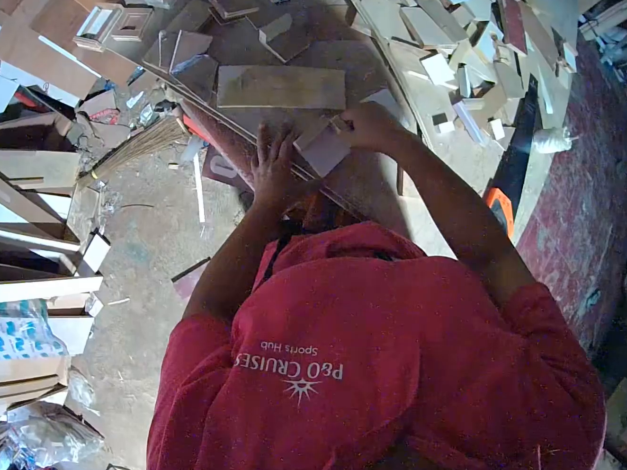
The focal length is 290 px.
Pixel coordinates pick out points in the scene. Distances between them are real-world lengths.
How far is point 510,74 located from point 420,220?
0.495 m

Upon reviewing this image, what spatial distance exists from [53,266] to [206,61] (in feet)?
4.319

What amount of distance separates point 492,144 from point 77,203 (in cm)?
166.1

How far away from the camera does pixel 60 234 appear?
1026 millimetres

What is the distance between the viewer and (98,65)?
908mm

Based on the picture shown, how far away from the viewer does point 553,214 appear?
4.510ft

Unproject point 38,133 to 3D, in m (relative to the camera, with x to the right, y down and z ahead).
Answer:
(-1.349, -0.508, 0.884)

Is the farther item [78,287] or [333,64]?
[78,287]

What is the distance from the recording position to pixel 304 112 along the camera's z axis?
1.665ft

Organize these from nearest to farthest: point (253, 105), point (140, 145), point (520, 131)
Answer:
point (253, 105)
point (520, 131)
point (140, 145)

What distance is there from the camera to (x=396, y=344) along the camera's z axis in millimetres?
209

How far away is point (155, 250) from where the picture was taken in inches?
46.76

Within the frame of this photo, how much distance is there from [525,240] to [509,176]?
3.661ft

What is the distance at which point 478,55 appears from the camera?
512 mm

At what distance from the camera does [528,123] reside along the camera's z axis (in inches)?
23.15

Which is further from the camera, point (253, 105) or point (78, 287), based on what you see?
point (78, 287)

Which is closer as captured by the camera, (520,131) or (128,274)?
(520,131)

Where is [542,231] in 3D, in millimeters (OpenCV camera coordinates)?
(1434, -14, 1399)

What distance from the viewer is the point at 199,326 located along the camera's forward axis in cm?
30.8

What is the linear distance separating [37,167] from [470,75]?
1637mm

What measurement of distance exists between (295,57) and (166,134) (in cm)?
90.3

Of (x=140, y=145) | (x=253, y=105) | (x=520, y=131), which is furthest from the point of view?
(x=140, y=145)

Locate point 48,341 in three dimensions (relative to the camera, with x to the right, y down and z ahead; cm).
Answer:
(-129.5, 54.3, 91.5)
